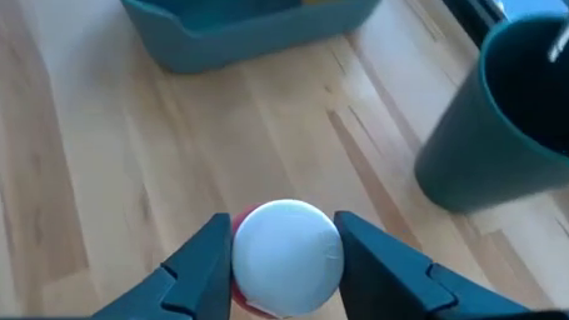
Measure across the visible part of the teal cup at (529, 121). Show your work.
Real size ≈ 8.0 cm
Opposite edges: (503, 22), (548, 189)
Apparent size = √((548 − 503)² + (189 − 22)²) = 173 px
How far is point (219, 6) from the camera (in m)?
0.323
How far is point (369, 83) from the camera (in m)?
0.301
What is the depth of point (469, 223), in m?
0.259
